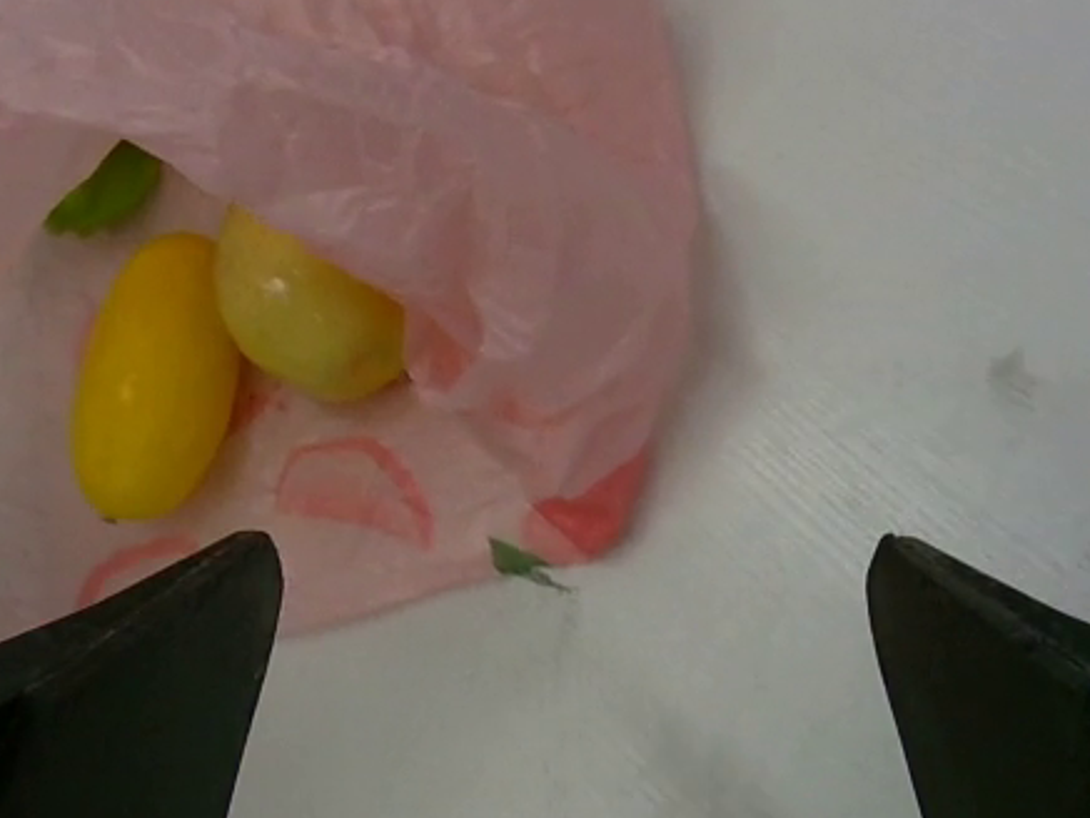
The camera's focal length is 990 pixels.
Input: Is the yellow fruit at [155, 400] thinner than 10 centimeters in width? Yes or no?
Output: yes
Input: Which direction, right or left, gets the yellow fruit at [155, 400] over to the bag at [382, 33]?
Output: right
Input: To drag the yellow fruit at [155, 400] across to the bag at [382, 33], does it go up or down in the image?
Output: up
